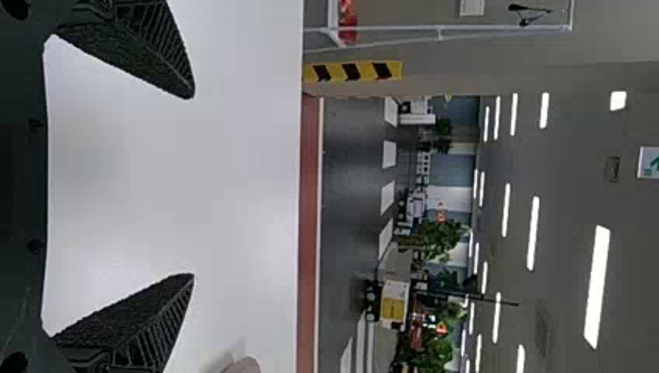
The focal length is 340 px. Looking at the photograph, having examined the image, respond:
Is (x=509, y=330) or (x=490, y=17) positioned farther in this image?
(x=509, y=330)

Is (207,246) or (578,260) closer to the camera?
(207,246)

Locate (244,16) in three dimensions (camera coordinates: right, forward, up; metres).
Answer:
(-0.103, 0.408, 0.206)

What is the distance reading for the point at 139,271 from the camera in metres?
0.286

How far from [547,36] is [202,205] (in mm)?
1998

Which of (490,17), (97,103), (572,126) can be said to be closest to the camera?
(97,103)

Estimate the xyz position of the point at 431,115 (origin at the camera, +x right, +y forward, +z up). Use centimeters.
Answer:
(268.4, 887.8, 183.1)

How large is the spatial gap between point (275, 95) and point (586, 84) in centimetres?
238.0

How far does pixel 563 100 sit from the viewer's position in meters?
4.819

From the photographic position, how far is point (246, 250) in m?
0.439

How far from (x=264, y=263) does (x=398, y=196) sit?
942.3 cm

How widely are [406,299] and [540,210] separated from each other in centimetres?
270.7

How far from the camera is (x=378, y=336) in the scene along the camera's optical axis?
275.41 inches

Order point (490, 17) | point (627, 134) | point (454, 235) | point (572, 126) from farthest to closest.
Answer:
point (454, 235) → point (572, 126) → point (627, 134) → point (490, 17)

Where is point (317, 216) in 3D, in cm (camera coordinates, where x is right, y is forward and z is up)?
(-11.4, 326.6, -30.7)

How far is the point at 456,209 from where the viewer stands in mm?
11254

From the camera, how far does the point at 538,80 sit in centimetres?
201.0

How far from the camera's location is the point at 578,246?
4.012 meters

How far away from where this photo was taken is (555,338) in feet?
14.952

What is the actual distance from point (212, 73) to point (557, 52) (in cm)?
193.9

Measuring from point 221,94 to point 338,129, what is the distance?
3432 mm

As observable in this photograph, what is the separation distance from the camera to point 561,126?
4847 millimetres

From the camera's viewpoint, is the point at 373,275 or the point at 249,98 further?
the point at 373,275
